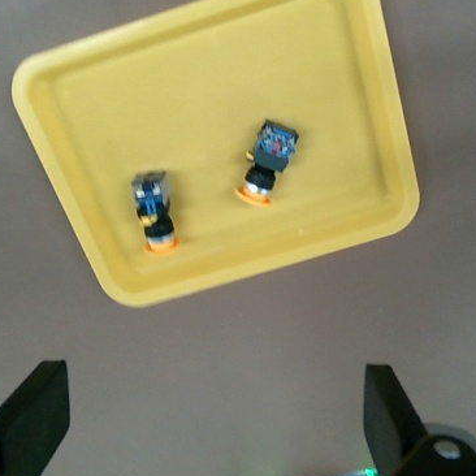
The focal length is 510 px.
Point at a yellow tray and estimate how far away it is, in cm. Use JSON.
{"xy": [172, 91], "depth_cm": 47.9}
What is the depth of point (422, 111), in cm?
49.2
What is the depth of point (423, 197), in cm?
52.4
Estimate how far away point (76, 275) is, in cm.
54.4
